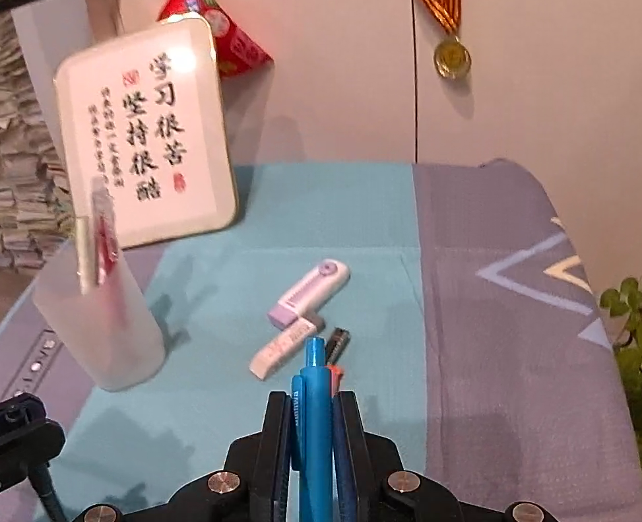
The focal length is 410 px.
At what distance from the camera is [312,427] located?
0.11 metres

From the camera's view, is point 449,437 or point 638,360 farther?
point 638,360

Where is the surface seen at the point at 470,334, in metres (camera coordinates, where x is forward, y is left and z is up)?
(0.284, -0.111, -0.053)

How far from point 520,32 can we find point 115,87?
55.6cm

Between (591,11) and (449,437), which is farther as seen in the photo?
(591,11)

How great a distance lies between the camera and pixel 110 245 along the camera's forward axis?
22.9 cm

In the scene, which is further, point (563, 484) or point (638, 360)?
point (638, 360)

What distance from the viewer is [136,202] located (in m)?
0.41

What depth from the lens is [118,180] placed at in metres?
0.40

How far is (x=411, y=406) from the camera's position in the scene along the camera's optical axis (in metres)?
0.24

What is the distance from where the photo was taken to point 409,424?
23.5 centimetres

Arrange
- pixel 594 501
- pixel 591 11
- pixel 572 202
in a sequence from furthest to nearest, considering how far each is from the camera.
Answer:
pixel 572 202, pixel 591 11, pixel 594 501

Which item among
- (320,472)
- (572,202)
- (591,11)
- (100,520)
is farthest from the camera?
(572,202)

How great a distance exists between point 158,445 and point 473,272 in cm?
28.4

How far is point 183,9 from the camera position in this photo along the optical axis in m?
0.51

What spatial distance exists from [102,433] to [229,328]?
13.0cm

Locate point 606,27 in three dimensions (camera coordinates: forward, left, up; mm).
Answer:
(432, -435, 371)

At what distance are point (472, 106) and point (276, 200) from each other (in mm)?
371

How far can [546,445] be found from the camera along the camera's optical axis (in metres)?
0.21

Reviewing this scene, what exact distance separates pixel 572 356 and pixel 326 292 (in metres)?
0.20

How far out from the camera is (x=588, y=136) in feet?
1.82

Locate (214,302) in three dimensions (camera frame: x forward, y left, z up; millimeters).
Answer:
(338, 91, -35)

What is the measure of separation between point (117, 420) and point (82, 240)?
0.13 m
